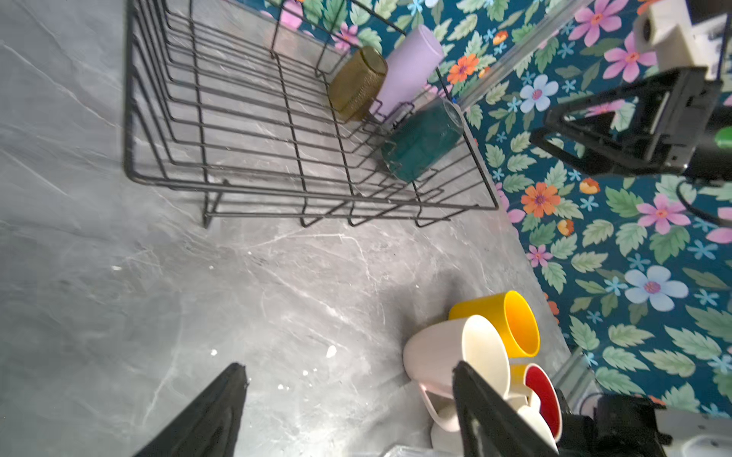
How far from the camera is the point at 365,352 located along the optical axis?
0.311m

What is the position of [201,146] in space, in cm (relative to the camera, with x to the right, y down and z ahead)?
(-16.9, -9.0, 28.9)

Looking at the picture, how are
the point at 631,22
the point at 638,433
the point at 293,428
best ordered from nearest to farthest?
1. the point at 293,428
2. the point at 638,433
3. the point at 631,22

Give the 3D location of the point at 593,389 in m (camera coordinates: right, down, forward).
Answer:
(0.576, 0.351, 0.603)

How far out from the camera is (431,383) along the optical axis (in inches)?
11.47

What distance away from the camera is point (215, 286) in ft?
0.814

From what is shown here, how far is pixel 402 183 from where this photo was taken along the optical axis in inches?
18.94

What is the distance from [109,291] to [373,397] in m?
0.274

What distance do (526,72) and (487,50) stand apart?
0.125 meters

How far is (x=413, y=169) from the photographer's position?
16.29 inches

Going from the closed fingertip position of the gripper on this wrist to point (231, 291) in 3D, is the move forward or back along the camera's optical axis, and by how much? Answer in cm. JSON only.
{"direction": "forward", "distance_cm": 16.0}

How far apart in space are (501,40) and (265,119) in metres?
0.694

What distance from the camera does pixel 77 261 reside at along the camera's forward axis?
0.661 feet

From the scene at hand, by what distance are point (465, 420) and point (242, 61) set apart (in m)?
0.453

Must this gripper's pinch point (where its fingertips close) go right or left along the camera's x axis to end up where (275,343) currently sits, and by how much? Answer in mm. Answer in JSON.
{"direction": "left", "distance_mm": 76}

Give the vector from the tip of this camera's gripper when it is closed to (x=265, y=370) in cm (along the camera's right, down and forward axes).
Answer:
(-8.2, 7.5, 15.2)

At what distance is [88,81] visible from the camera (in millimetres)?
252

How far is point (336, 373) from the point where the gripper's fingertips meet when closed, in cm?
21.2

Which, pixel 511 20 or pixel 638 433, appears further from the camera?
pixel 511 20

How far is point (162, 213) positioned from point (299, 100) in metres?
0.260

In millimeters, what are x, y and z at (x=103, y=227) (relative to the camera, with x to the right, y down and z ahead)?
(-212, -3, 218)

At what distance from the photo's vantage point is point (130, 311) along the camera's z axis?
0.209 meters

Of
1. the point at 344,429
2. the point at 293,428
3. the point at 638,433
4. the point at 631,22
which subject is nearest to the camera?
the point at 293,428

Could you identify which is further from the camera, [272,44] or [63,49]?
[272,44]

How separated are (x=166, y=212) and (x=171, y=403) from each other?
15.7 cm

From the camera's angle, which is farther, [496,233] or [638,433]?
[496,233]

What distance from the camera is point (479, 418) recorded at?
80mm
